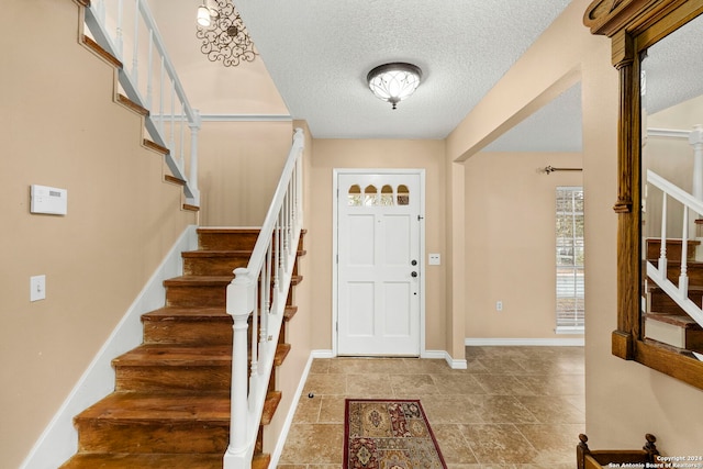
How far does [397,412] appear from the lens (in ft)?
7.94

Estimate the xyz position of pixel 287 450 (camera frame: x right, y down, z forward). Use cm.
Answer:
(-42, 141, 200)

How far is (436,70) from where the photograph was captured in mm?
2123

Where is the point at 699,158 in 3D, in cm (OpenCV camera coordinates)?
(105, -23, 93)

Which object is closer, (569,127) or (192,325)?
(192,325)

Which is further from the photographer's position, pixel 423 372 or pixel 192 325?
pixel 423 372

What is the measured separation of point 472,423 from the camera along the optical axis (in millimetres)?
2307

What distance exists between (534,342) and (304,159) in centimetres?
367

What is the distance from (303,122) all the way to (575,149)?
342 cm

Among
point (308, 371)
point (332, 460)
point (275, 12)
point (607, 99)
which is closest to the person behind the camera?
point (607, 99)

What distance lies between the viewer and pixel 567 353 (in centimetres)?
375

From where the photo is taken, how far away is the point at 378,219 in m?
3.60

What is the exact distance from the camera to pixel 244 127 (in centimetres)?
359

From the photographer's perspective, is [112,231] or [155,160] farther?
[155,160]

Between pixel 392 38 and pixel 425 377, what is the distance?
2916 millimetres

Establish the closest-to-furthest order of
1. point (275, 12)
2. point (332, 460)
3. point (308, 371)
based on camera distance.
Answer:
point (275, 12) < point (332, 460) < point (308, 371)

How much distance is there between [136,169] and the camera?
2.02m

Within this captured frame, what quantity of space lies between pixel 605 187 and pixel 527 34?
1028mm

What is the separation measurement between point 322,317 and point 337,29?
2.83 meters

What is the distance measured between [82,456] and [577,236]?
16.6 ft

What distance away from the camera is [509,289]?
401 cm

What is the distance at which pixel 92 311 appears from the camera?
164 cm

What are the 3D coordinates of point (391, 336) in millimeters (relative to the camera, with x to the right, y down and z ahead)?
(467, 1190, 3578)
